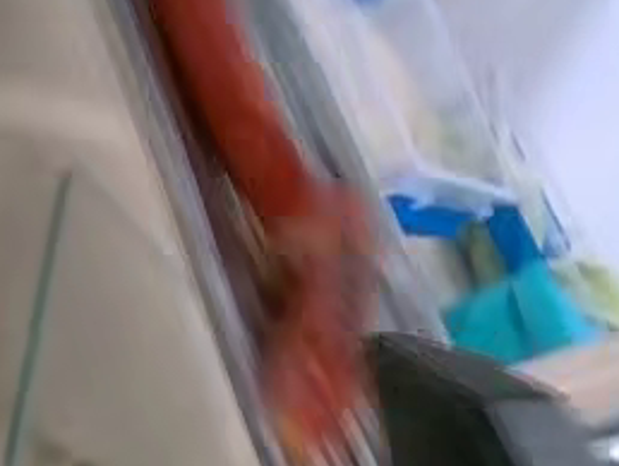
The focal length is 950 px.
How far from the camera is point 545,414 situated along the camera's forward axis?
7.9 cm

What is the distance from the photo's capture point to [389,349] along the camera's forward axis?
0.100 m

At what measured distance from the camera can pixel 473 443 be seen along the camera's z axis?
0.075 metres

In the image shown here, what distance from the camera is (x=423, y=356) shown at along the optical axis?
0.311 feet

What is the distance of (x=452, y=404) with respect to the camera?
0.080 metres
